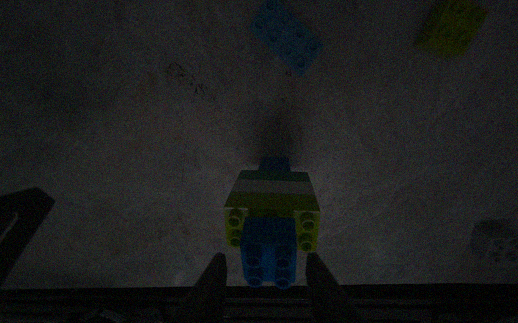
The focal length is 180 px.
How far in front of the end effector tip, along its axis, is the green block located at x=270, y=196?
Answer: Around 4.4cm
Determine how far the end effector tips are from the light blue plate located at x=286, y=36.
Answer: Around 16.9cm
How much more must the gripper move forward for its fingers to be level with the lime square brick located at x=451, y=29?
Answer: Around 11.2cm
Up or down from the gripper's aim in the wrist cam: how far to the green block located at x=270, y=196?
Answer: 0.7cm up
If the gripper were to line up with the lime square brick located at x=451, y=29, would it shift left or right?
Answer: Right
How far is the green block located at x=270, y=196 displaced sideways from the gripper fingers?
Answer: 0.4cm right
